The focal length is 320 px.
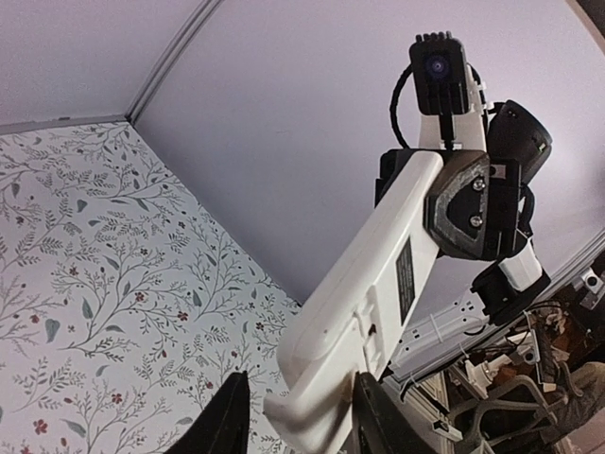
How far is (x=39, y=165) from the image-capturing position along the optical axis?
0.415 meters

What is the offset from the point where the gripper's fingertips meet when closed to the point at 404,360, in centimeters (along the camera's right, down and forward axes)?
(17.6, 18.2, 39.9)

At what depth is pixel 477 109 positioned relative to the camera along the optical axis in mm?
187

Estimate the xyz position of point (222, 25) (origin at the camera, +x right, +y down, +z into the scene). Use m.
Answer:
(-0.179, -0.457, 0.639)

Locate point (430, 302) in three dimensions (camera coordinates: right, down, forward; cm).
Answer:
(31.5, 19.3, 71.7)

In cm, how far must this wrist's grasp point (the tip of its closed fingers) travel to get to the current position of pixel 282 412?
2.3

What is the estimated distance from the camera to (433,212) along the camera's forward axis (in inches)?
4.96

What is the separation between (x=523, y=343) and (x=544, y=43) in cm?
73.7

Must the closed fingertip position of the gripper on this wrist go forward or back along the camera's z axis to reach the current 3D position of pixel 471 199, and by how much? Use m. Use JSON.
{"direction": "forward", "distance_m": 0.073}

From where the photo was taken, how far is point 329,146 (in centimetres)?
66.3

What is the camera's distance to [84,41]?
1.427 feet

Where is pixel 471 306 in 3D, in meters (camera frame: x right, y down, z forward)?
(0.289, 0.143, 0.479)

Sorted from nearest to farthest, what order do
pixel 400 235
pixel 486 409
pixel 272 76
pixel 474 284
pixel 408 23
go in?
pixel 400 235, pixel 474 284, pixel 408 23, pixel 272 76, pixel 486 409

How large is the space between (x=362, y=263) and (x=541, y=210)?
2.324ft

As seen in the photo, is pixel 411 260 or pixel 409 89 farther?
pixel 409 89

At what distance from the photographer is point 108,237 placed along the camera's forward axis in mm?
452

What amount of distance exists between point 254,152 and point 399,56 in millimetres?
377

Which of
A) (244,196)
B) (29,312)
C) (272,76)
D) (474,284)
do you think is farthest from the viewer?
(244,196)

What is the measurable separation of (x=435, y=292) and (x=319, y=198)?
35.4 cm

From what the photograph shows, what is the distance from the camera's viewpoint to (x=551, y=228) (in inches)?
22.82

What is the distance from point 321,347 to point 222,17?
0.776 m

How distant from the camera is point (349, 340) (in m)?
0.085

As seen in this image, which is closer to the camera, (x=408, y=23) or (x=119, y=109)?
(x=408, y=23)

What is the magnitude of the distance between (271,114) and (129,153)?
326 millimetres

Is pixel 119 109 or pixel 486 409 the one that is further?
pixel 486 409

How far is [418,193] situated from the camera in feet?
0.407

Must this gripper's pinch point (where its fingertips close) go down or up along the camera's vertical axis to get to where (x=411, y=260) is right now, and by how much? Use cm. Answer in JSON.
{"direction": "up", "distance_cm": 3.8}
